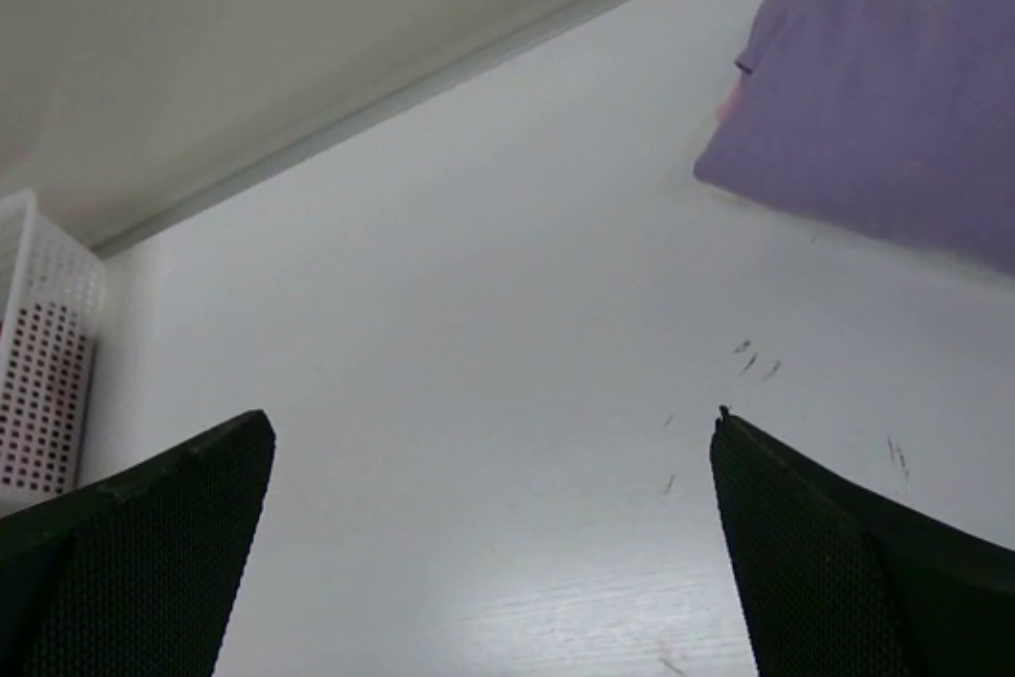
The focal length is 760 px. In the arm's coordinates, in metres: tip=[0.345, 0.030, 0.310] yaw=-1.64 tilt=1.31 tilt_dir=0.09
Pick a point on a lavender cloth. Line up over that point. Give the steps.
Lavender cloth: pixel (927, 106)
Spot straight below the gripper: (813, 564)
Offset right in the image: about 0.094 m
Offset up in the image: about 0.176 m
Image right, in the arm's axes = (cos(yaw), sin(yaw)) = (cos(-1.64), sin(-1.64)) = (-0.069, -0.998)
Image up, in the arm's axes = (-sin(yaw), cos(yaw)) = (0.998, -0.069)
Move = offset right * image right + offset up * image up = 0.094 * (-0.069, -0.998) + 0.176 * (0.998, -0.069) = (0.169, -0.106) m
Goal = tip + move = (0.345, 0.030) + (0.169, -0.106) = (0.514, -0.076) m
Distance to move = sqrt(0.169^2 + (-0.106)^2) = 0.199 m
Lined up to begin with (within 0.02 m)? 0.199 >= 0.02, so no
